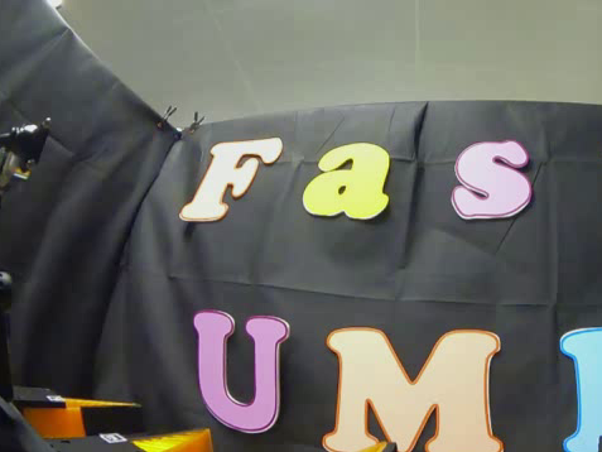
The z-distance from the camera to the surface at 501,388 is 621 millimeters.
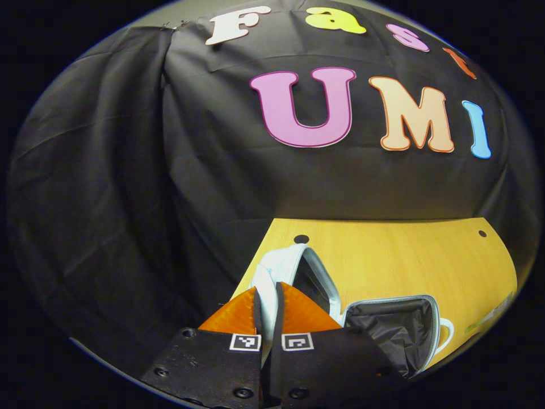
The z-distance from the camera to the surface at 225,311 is 93 millimeters.
